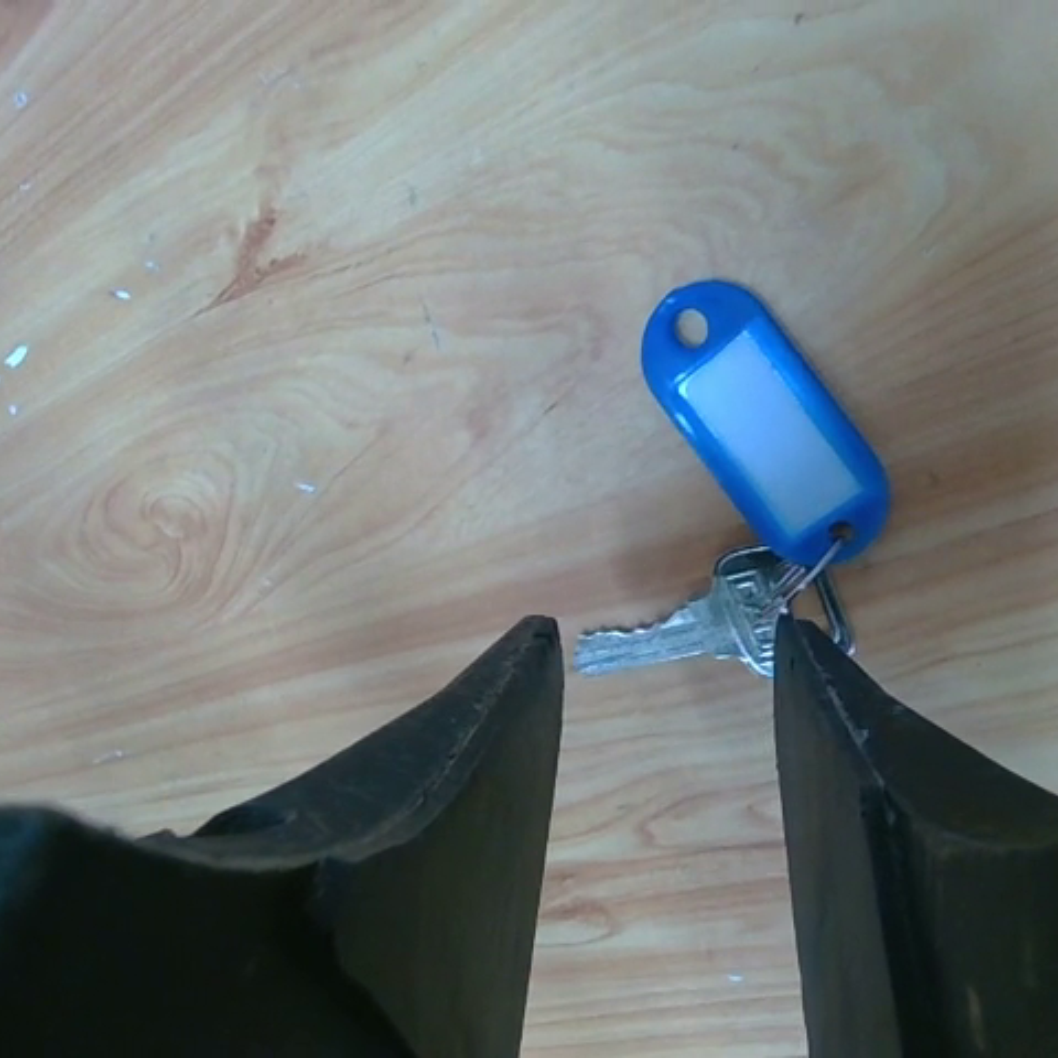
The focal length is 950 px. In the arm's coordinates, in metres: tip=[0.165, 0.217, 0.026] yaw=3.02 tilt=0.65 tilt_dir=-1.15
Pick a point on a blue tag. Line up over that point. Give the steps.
Blue tag: at (785, 452)
Going straight down, the gripper lands at: (669, 599)
Offset right in the image ≈ 0.021 m
Offset up in the image ≈ 0.029 m
Image right, in the arm's axes = (cos(yaw), sin(yaw)) = (cos(3.02), sin(3.02)) = (-0.993, 0.121)
Image up, in the arm's axes = (-sin(yaw), cos(yaw)) = (-0.121, -0.993)
Move = offset right × image right + offset up × image up = 0.021 × (-0.993, 0.121) + 0.029 × (-0.121, -0.993) = (-0.024, -0.026) m
Target = tip + move = (0.165, 0.217) + (-0.024, -0.026) = (0.141, 0.191) m
Length of the move = √((-0.024)² + (-0.026)²) = 0.035 m
Lined up before moving (within 0.02 m)? 0.035 ≥ 0.02, so no
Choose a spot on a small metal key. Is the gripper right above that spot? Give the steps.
Small metal key: at (721, 627)
Going straight down, the gripper lands at: (669, 599)
Offset right in the image ≈ 0.009 m
Offset up in the image ≈ -0.003 m
Image right, in the arm's axes = (cos(yaw), sin(yaw)) = (cos(3.02), sin(3.02)) = (-0.993, 0.121)
Image up, in the arm's axes = (-sin(yaw), cos(yaw)) = (-0.121, -0.993)
Move = offset right × image right + offset up × image up = 0.009 × (-0.993, 0.121) + (-0.003) × (-0.121, -0.993) = (-0.009, 0.004) m
Target = tip + move = (0.165, 0.217) + (-0.009, 0.004) = (0.156, 0.221) m
Length of the move = √((-0.009)² + 0.004²) = 0.010 m
Lined up (within 0.02 m)? 0.010 < 0.02, so yes
